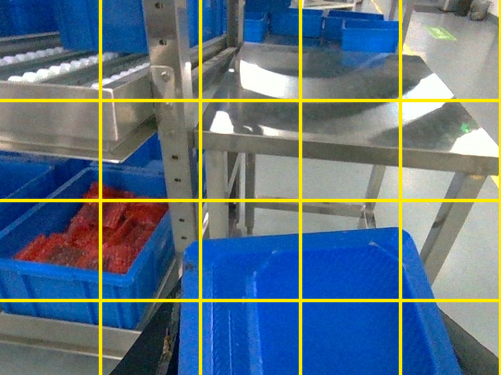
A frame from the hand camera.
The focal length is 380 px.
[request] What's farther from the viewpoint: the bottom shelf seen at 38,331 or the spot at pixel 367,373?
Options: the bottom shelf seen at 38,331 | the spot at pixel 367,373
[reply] the bottom shelf seen at 38,331
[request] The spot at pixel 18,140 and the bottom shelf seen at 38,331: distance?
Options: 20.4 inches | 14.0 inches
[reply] 20.4 inches
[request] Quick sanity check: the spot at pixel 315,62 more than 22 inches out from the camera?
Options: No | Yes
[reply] Yes
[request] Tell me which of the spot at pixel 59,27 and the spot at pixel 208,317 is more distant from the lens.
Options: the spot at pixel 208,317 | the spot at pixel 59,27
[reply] the spot at pixel 59,27
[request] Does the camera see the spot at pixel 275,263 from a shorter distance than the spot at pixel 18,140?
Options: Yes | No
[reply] Yes
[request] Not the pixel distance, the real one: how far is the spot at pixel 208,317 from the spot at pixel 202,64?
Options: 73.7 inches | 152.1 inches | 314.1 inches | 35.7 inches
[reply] 35.7 inches
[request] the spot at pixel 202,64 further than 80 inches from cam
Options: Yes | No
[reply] No
